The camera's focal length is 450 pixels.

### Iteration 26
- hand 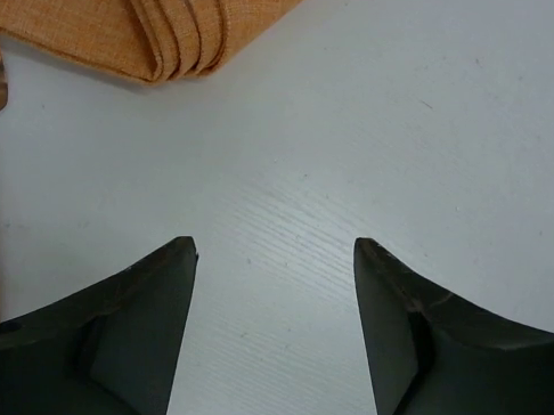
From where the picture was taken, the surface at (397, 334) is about ninety-six millimetres away.

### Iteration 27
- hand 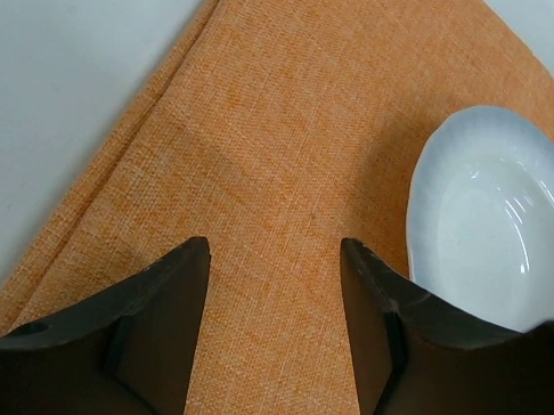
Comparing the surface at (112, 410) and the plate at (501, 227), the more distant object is the plate at (501, 227).

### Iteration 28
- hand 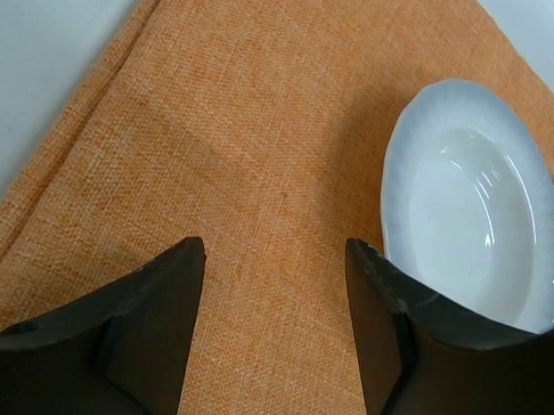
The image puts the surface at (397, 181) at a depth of two hundred fifteen millimetres.
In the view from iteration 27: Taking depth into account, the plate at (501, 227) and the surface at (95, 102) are two hundred forty-eight millimetres apart.
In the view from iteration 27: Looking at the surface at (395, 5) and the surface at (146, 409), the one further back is the surface at (395, 5).
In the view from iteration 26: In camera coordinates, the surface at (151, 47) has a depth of two hundred sixty-five millimetres.
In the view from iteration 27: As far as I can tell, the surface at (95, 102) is one hundred ninety millimetres from the camera.
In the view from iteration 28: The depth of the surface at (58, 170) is one hundred fifty-five millimetres.
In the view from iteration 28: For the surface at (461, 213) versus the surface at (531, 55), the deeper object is the surface at (531, 55).
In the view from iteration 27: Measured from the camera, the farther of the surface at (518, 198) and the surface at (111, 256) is the surface at (518, 198).
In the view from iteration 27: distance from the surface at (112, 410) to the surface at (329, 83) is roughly two hundred five millimetres
